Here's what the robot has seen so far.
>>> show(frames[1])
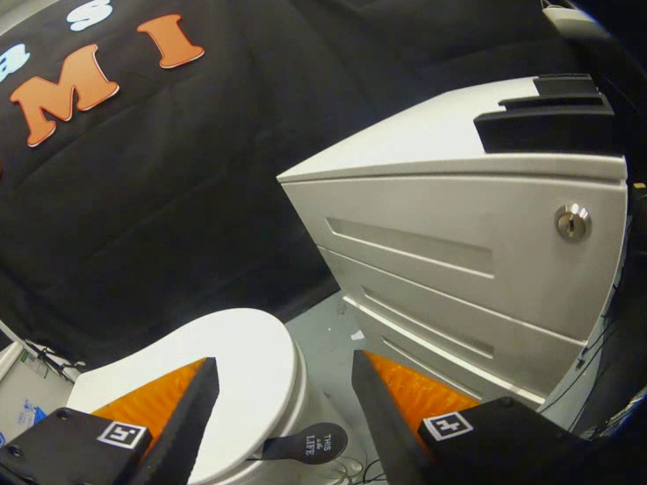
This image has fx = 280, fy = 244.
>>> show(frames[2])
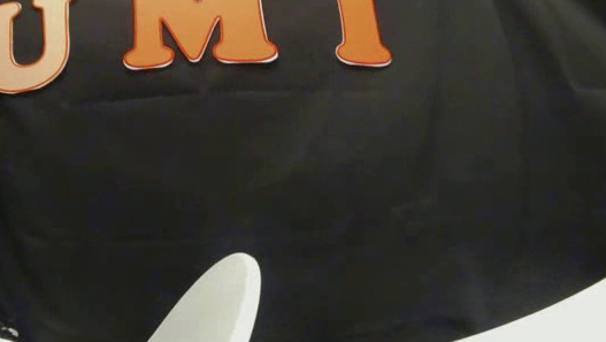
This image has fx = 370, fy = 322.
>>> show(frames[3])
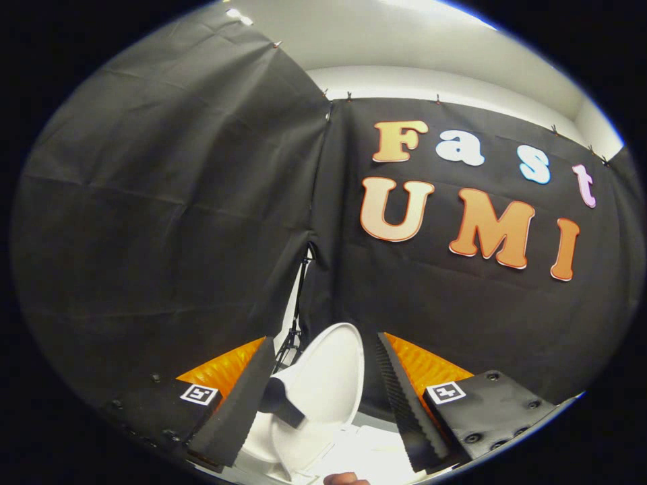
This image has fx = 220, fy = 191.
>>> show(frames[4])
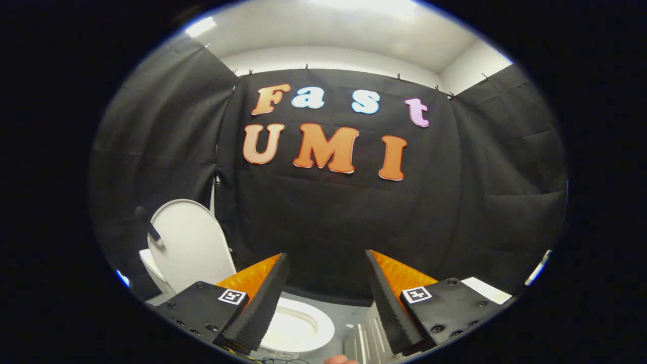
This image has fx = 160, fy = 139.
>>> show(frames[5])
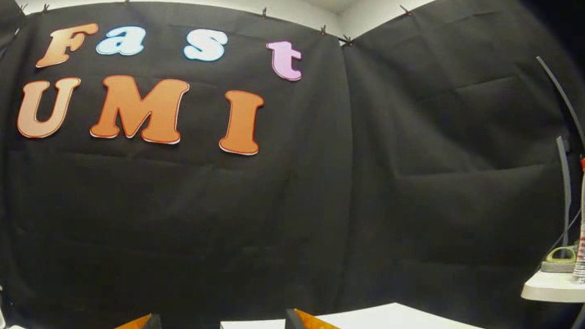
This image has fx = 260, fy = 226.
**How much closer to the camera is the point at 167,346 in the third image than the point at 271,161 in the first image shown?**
36.3 cm

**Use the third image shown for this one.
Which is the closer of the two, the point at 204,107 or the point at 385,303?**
The point at 204,107

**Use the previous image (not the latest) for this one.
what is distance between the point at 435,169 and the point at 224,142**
161.5 cm

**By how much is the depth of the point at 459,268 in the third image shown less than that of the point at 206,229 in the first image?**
16.5 cm

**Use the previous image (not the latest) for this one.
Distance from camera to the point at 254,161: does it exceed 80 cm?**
Yep

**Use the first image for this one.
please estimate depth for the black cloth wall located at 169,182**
83.7 cm

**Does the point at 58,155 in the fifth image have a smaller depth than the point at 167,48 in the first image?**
Nope

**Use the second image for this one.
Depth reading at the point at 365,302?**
104.3 cm

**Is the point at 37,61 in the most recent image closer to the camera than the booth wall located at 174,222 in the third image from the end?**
Nope

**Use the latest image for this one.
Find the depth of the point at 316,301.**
110.5 cm

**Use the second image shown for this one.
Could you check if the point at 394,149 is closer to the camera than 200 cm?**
Yep

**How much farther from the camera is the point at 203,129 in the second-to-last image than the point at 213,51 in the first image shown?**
18.3 cm

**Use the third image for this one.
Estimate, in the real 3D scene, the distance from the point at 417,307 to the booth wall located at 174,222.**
105.4 cm

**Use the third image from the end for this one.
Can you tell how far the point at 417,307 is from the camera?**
87.7 cm

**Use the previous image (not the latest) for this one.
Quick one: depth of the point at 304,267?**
103.1 cm

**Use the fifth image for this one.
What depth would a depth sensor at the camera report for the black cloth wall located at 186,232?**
95.3 cm

